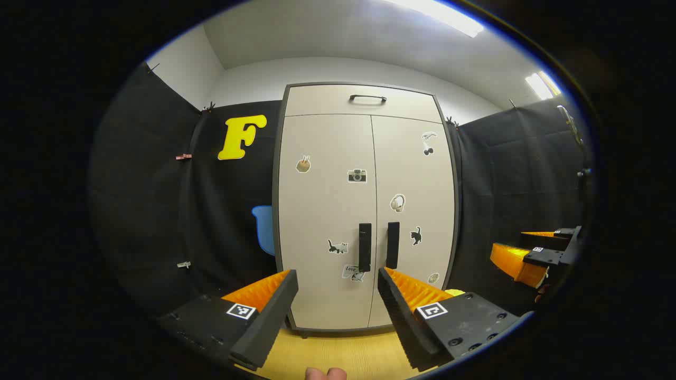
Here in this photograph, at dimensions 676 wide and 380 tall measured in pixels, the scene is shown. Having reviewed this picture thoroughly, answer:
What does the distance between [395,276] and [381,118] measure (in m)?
0.475

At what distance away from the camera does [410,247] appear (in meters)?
0.423

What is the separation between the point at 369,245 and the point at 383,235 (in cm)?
6.0

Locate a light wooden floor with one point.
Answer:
(338, 353)

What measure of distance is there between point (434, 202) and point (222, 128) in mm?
1178

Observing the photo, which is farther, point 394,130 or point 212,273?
point 212,273

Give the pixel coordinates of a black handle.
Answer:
(367, 97)

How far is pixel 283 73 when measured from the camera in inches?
37.01

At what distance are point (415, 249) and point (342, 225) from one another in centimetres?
23.2

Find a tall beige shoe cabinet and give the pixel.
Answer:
[328, 211]

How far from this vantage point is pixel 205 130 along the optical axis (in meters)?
0.777

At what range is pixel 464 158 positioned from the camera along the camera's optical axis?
0.843m

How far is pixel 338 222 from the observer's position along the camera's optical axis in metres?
0.422

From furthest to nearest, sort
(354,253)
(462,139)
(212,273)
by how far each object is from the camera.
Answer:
(462,139), (212,273), (354,253)

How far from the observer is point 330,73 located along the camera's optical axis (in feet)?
3.157

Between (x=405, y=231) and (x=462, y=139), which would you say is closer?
(x=405, y=231)

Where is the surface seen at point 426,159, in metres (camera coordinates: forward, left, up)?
(0.442, -0.268, 0.112)

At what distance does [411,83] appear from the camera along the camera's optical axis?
100.0cm

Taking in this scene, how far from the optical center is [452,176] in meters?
0.435

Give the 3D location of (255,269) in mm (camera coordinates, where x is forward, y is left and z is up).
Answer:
(775, 449, -488)
